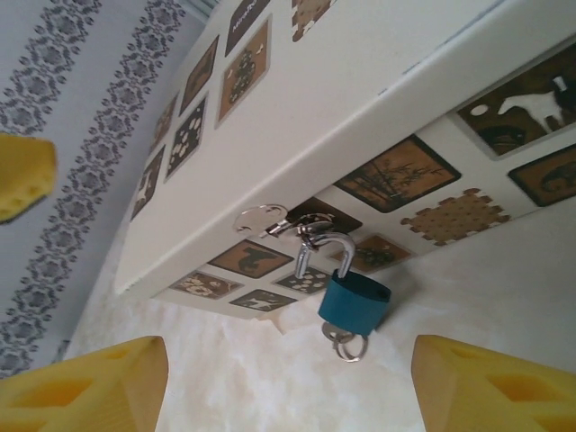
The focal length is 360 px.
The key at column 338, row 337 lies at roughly 16.3 cm from the camera.
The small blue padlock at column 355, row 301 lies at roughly 13.8 cm from the camera.
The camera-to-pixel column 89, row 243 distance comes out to 67.9 cm.
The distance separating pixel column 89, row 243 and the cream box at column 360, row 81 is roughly 72.2 cm.
